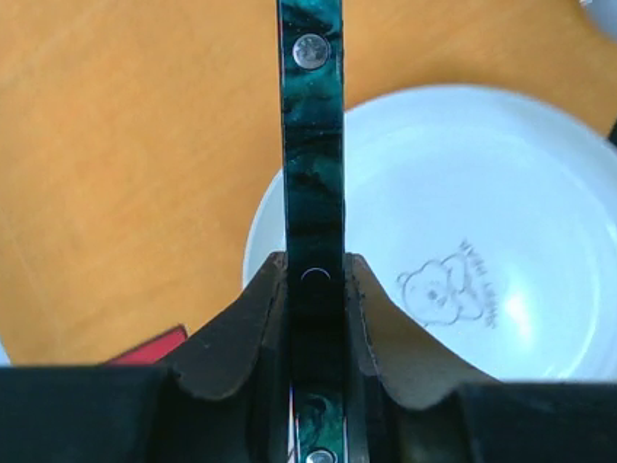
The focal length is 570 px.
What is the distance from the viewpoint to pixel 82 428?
0.03 meters

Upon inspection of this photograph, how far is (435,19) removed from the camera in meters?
0.27

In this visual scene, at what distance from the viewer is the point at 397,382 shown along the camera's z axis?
71mm

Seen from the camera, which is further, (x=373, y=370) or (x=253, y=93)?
(x=253, y=93)

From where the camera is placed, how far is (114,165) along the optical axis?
33.8cm

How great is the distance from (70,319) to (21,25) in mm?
187

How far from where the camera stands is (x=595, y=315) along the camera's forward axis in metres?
0.26

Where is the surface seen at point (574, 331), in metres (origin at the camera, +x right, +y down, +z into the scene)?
(0.124, 0.047, 0.267)

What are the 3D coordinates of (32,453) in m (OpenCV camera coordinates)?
(-0.015, 0.012, 0.032)

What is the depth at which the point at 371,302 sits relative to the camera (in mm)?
109

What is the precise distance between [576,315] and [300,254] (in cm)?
19.9

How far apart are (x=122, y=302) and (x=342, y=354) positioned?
26.2cm

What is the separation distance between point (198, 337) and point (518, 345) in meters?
0.22

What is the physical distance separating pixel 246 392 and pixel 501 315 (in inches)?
9.27

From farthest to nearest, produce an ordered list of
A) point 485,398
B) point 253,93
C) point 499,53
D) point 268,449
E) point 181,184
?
point 181,184
point 253,93
point 499,53
point 268,449
point 485,398

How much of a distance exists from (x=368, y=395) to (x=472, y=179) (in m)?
0.22

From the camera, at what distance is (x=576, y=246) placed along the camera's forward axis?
25.8 centimetres

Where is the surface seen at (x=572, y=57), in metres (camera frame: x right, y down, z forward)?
(0.119, -0.078, 0.249)

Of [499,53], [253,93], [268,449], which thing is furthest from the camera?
[253,93]

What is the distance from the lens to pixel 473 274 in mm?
277

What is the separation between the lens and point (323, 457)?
124mm

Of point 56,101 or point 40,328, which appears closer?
point 56,101

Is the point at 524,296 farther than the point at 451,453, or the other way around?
the point at 524,296
